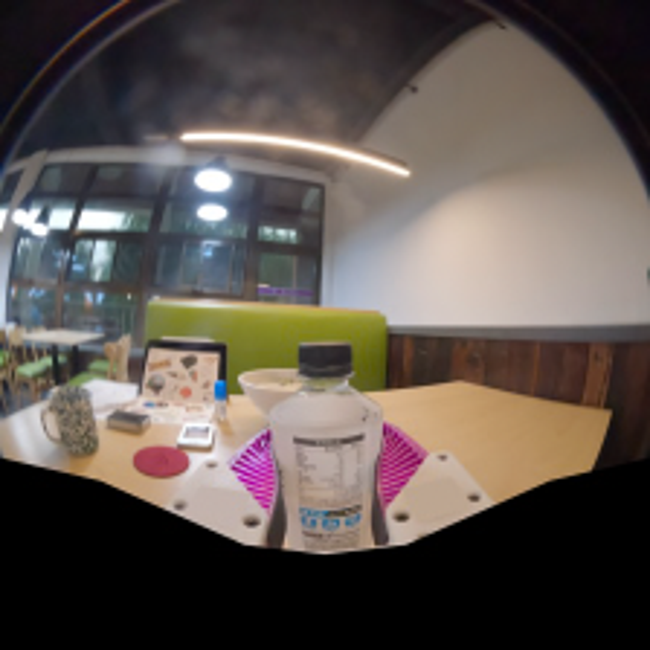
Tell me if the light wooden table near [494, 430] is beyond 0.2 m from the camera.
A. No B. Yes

B

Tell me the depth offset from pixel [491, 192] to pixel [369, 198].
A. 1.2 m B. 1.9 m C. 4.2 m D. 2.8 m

A

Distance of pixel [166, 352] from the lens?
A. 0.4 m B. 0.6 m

B

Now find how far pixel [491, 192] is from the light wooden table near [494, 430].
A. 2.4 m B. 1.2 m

B

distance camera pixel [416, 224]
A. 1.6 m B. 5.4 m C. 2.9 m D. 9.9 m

A

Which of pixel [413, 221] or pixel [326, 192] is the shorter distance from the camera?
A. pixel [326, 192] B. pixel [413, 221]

B

